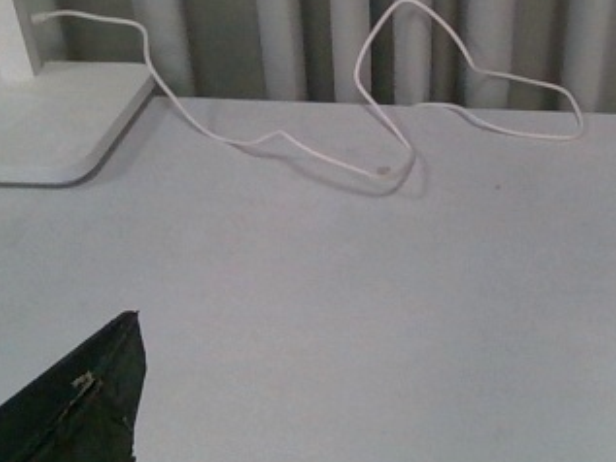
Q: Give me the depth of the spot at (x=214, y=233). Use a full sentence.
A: The distance between the lens and the spot at (x=214, y=233) is 46.0 cm.
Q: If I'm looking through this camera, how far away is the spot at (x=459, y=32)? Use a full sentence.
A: The spot at (x=459, y=32) sits 56.0 cm from the camera.
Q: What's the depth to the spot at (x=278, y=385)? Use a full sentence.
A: The camera depth at the spot at (x=278, y=385) is 36.3 cm.
